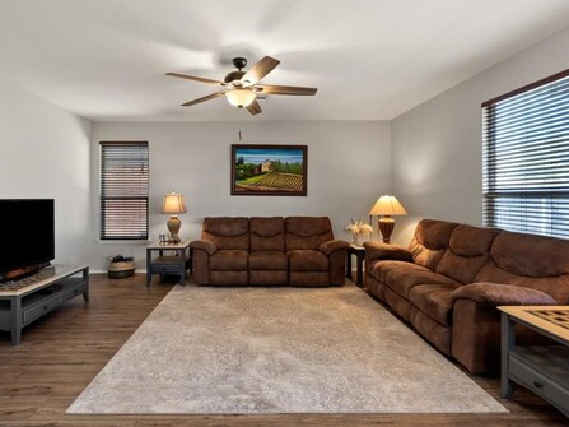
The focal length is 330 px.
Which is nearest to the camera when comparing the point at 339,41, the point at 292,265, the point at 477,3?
the point at 477,3

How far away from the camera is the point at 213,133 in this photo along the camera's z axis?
5.43 metres

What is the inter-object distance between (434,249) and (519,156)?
1281mm

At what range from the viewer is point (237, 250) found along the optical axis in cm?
494

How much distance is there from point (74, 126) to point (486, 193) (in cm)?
548

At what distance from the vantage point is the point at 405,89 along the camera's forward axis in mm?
4137

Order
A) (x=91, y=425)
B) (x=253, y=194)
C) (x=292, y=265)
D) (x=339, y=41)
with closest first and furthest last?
(x=91, y=425)
(x=339, y=41)
(x=292, y=265)
(x=253, y=194)

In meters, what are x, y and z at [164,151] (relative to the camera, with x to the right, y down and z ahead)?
(-2.07, -1.07, 5.36)

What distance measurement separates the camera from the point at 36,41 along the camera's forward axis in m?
2.40

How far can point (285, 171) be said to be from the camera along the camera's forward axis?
5.65m

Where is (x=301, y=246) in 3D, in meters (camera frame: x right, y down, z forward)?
(0.22, 0.51, 5.25)

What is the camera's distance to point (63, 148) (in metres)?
4.33

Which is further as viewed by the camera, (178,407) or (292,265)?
(292,265)

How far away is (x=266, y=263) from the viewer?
15.5 ft

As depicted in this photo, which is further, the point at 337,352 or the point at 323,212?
the point at 323,212

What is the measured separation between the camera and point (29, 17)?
207 centimetres

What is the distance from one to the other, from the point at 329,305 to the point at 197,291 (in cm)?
176

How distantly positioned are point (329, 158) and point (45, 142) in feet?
14.0

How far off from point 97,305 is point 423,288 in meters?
3.54

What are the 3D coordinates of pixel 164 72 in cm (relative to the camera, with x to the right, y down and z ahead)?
(-123, -144, 314)

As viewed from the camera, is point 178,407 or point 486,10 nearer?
point 178,407

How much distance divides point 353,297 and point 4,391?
3578mm

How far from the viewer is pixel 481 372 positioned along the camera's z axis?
8.47 ft
